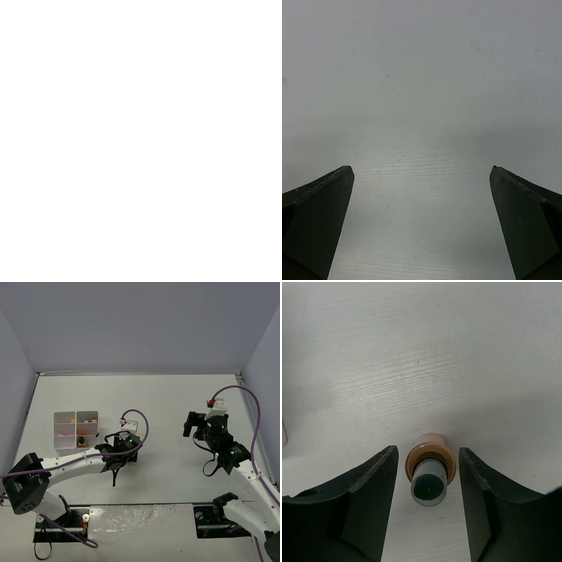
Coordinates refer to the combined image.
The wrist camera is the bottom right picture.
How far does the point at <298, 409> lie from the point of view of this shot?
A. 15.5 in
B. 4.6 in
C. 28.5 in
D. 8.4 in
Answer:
D
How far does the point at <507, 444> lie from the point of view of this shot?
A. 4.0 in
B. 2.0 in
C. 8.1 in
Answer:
C
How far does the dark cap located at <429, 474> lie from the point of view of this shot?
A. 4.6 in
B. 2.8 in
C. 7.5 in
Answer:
A
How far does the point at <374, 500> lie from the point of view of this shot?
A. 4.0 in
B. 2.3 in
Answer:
A
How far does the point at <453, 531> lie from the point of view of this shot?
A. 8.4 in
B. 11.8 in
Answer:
A
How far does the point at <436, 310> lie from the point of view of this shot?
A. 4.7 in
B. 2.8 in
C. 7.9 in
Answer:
C
